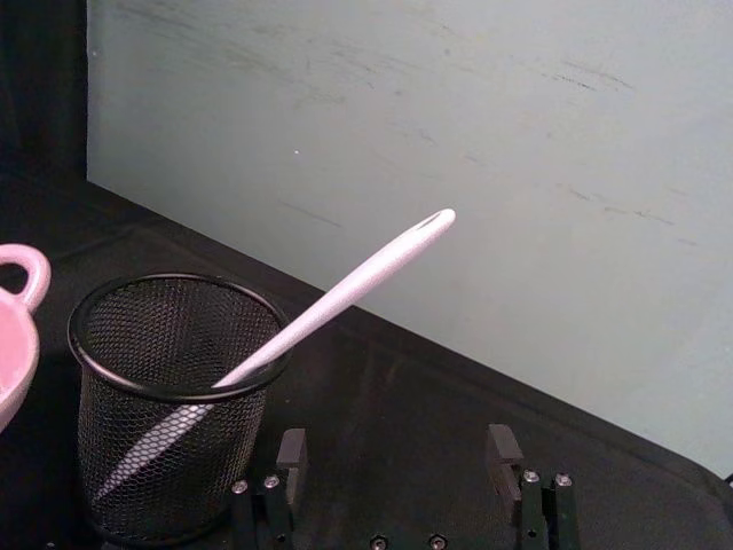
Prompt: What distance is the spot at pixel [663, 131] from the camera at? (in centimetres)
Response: 57.5 cm

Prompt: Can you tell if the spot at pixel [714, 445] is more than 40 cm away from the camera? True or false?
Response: True

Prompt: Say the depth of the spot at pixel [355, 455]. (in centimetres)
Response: 29.2 cm

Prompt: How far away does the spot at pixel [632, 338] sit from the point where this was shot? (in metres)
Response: 0.681 m

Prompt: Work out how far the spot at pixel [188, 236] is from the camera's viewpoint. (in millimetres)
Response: 454 mm

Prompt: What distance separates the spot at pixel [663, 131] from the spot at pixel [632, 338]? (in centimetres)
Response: 30.2 cm

